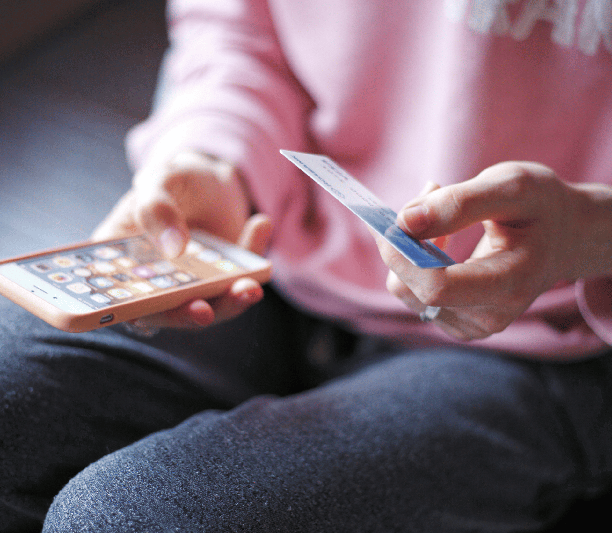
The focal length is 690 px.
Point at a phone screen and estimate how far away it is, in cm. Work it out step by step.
Position in the image: (127, 270)
Endpoints: (20, 266), (242, 268)
Size in pixels = √((242 - 20)² + (268 - 266)²) = 222 px
Actual size ≈ 12.0 cm
Distance from the camera = focal length × actual size / size in pixels = 690 × 12.0 / 222 = 37.3 cm
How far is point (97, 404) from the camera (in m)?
0.347
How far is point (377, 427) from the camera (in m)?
0.354
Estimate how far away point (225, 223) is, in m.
0.445
